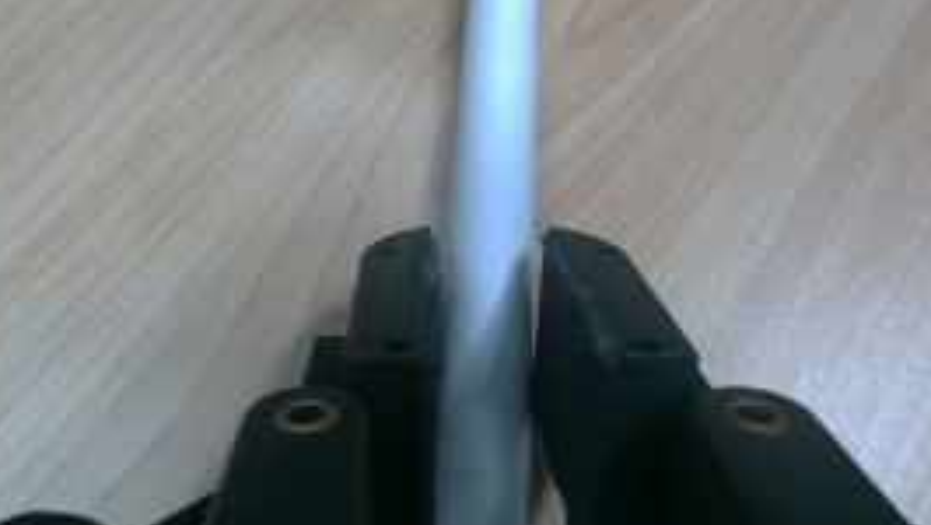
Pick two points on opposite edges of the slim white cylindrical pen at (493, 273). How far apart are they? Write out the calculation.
Actual span ≈ 1.1 cm
Edge pixels: (445, 271), (529, 276)
Span in pixels = √((529 − 445)² + (276 − 271)²) = 84 px
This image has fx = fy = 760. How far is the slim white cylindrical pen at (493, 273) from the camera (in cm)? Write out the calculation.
Distance = focal length × actual span ÷ span in pixels = 760 × 1.1 ÷ 84 = 10.0 cm
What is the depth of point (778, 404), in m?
0.072
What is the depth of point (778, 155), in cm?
12.8
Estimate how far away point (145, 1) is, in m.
0.139
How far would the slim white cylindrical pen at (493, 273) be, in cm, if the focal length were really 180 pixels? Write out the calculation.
Distance = focal length × actual span ÷ span in pixels = 180 × 1.1 ÷ 84 = 2.4 cm
